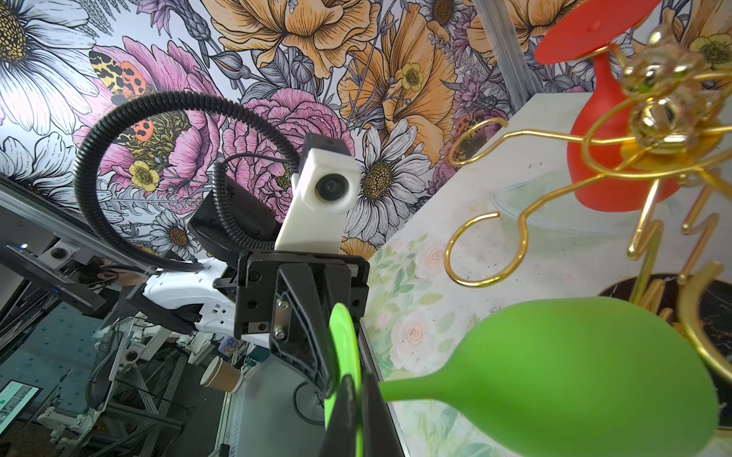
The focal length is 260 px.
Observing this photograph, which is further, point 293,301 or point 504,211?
point 504,211

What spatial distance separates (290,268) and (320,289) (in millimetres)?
28

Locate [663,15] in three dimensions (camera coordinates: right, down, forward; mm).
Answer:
(456, -319, 386)

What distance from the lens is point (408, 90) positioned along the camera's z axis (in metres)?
0.65

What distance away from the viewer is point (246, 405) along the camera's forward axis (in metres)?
0.78

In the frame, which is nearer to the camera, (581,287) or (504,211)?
(581,287)

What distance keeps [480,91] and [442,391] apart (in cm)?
79.5

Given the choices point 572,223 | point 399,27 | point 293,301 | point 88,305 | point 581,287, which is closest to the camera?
point 293,301

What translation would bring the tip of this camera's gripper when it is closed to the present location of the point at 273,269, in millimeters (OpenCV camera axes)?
(-57, -33, 81)

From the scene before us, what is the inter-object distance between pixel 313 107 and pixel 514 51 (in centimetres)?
53.1

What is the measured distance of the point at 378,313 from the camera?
0.61 metres

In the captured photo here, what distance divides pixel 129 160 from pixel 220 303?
0.48m

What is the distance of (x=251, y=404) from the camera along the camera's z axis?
0.76 meters

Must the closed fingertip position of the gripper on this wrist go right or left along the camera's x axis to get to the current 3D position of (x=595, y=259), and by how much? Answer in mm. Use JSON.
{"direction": "right", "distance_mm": 350}

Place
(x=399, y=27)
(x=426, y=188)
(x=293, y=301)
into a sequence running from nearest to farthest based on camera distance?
1. (x=293, y=301)
2. (x=399, y=27)
3. (x=426, y=188)

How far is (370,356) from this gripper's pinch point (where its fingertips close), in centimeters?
50.2

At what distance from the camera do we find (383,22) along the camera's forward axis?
1.895ft

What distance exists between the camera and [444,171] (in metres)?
0.78

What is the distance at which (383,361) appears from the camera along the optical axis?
531 millimetres

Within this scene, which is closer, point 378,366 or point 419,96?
point 378,366

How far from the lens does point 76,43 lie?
47.4 centimetres

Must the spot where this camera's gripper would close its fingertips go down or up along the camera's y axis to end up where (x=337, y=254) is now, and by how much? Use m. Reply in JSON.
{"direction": "up", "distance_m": 0.041}

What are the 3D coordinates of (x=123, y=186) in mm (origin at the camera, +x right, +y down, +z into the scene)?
(-541, -121, 589)

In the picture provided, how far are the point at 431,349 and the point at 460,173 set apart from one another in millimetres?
450

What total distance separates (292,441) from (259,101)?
0.72 m

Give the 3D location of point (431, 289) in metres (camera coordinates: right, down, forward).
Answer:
(0.154, 0.096, 0.549)

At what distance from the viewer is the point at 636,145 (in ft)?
0.46
